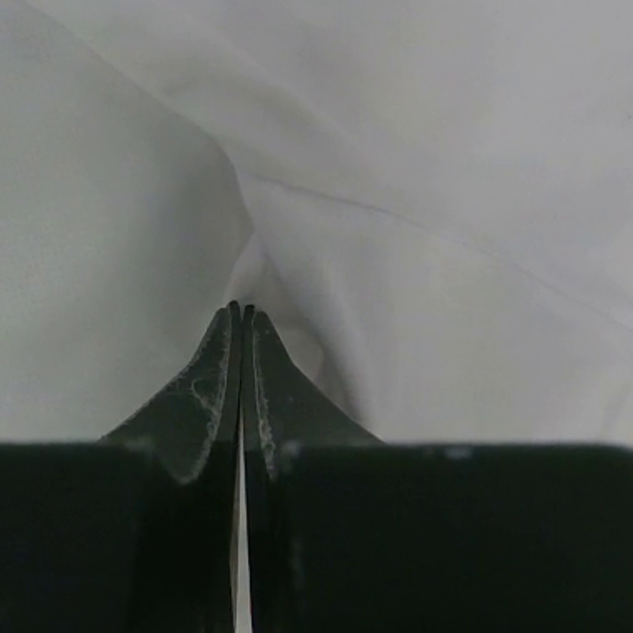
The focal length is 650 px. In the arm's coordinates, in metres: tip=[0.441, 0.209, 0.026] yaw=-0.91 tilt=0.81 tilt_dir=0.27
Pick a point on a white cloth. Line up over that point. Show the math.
White cloth: pixel (44, 74)
Where the gripper would land: (226, 315)
Gap right in the image ≈ -0.040 m
Gap up in the image ≈ 0.056 m
Image right, in the arm's axes = (cos(yaw), sin(yaw)) = (cos(-0.91), sin(-0.91)) = (0.614, -0.790)
Image up, in the arm's axes = (-sin(yaw), cos(yaw)) = (0.790, 0.614)
Move = gap right × image right + gap up × image up = -0.040 × (0.614, -0.790) + 0.056 × (0.790, 0.614) = (0.020, 0.066) m
Target = tip + move = (0.441, 0.209) + (0.020, 0.066) = (0.461, 0.275) m
Distance to move = √(0.020² + 0.066²) = 0.069 m
Lined up to begin with (within 0.02 m)? 0.069 ≥ 0.02, so no
